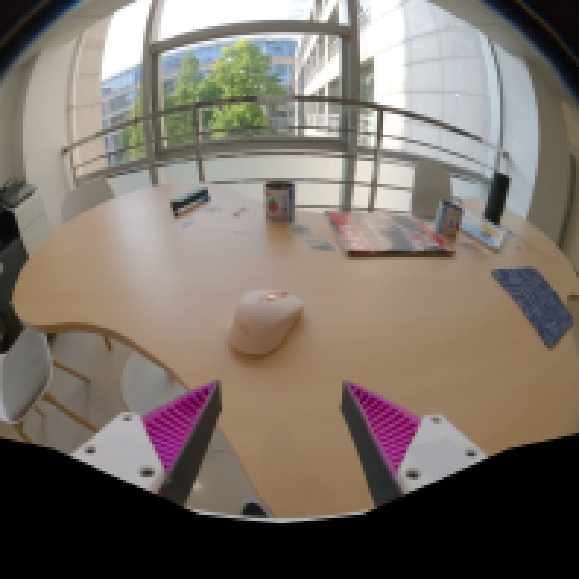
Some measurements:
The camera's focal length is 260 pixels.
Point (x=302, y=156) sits 5.6 ft from the camera.
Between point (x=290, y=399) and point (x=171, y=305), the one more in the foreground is point (x=290, y=399).
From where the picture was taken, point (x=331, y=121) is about 5.1 ft away.
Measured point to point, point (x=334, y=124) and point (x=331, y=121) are 0.1 ft apart.
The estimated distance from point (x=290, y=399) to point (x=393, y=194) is 6.6 ft.
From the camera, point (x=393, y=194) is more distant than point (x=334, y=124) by 0.9 ft.
